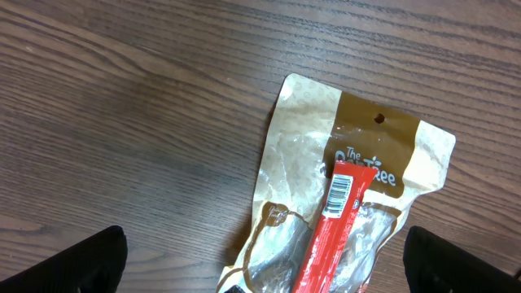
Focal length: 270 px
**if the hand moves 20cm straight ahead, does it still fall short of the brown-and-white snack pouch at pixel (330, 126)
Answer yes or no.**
No.

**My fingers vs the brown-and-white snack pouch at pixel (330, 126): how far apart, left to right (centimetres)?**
Around 5.2cm to the right.

